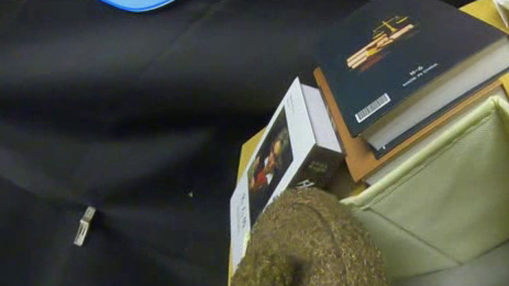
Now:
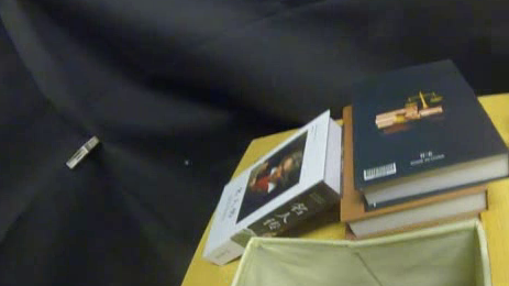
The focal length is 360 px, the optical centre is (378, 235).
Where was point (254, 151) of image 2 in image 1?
[246, 153]
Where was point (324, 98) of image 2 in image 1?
[289, 69]
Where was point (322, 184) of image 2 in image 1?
[317, 148]
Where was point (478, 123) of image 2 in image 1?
[458, 21]
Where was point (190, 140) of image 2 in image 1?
[183, 170]
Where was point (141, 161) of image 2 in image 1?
[145, 207]
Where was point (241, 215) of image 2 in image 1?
[256, 217]
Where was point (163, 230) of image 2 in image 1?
[199, 266]
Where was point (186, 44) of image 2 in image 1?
[130, 79]
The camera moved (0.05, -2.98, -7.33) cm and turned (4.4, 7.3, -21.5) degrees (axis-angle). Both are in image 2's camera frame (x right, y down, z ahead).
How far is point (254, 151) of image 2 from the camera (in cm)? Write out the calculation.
Match in image 1: (246, 153)
Lens distortion: too large to triangulate
Depth ≈ 79.1 cm
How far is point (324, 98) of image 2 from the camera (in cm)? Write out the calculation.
Match in image 1: (289, 69)
Lens distortion: too large to triangulate
Depth ≈ 74.2 cm
